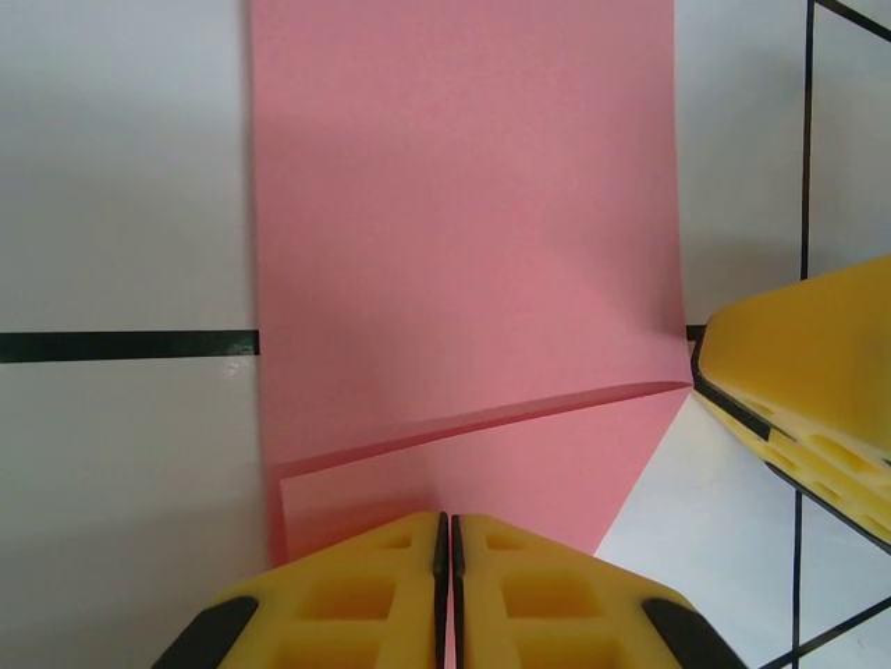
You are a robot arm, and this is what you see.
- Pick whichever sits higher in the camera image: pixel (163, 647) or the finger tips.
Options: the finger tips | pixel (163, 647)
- the finger tips
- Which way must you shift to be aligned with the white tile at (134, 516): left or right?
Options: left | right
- left
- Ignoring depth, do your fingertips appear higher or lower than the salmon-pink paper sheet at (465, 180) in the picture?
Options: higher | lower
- lower
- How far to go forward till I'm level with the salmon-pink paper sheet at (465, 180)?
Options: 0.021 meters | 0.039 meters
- 0.039 meters
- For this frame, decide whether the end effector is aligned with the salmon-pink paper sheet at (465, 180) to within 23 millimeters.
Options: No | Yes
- No
